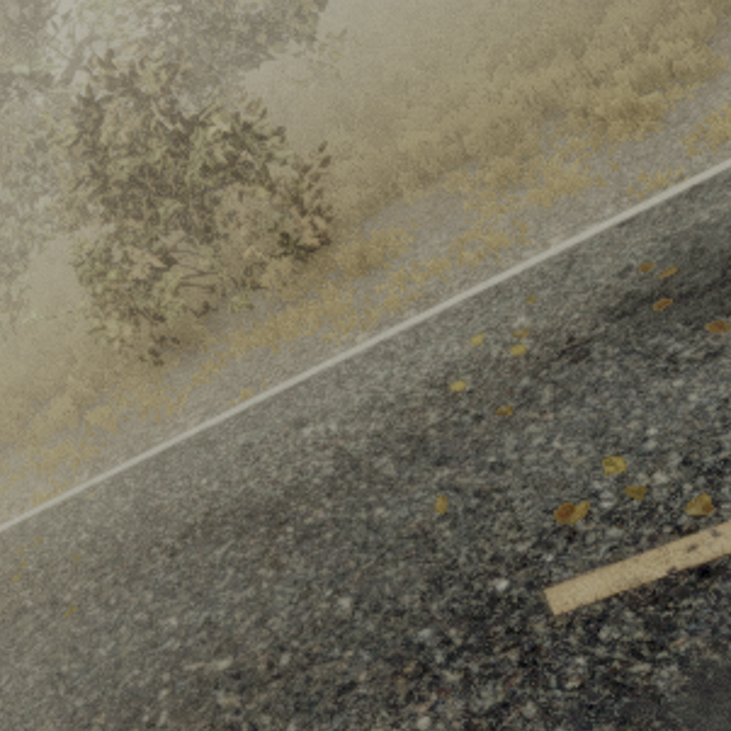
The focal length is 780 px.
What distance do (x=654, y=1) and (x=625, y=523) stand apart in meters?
8.48

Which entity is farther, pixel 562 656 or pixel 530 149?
pixel 530 149

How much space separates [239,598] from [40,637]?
201 cm

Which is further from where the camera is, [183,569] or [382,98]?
[382,98]

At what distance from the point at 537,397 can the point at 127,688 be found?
3.49 metres

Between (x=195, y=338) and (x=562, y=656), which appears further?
(x=195, y=338)

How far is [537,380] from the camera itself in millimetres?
5930

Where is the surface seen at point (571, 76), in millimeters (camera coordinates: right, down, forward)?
(2566, -3785, 10702)

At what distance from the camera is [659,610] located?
4127mm

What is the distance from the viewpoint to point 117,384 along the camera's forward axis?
9967mm

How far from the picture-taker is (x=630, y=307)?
6143mm

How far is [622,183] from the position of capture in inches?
319

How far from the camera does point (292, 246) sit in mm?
8790

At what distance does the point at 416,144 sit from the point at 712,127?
13.3 feet

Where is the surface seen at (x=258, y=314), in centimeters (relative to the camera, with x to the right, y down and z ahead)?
(-142, -66, 982)

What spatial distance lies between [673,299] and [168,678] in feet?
14.3

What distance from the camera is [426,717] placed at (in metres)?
4.17

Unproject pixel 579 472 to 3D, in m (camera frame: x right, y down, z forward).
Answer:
(1.22, 0.63, 5.04)

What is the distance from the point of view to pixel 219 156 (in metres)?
8.34

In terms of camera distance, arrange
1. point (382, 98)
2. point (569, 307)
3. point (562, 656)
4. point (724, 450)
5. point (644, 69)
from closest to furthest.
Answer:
point (562, 656) < point (724, 450) < point (569, 307) < point (644, 69) < point (382, 98)

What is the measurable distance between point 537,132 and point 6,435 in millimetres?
8063

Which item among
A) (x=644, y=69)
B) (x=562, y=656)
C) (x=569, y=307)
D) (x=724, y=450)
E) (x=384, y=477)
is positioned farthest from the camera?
(x=644, y=69)

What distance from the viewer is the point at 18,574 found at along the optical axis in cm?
709
